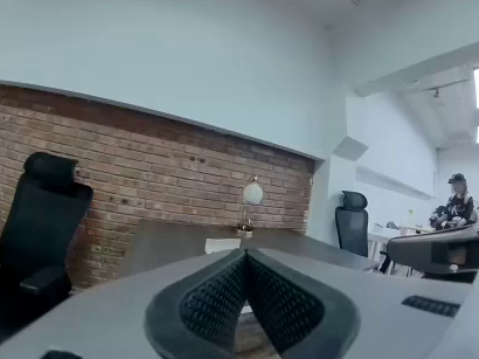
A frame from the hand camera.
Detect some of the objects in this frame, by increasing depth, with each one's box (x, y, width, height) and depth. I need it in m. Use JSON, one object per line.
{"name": "white paper", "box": [206, 239, 35, 15], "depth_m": 0.766}
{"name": "black office chair", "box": [335, 191, 33, 66], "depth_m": 1.385}
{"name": "white folding table", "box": [368, 227, 33, 34], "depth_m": 1.721}

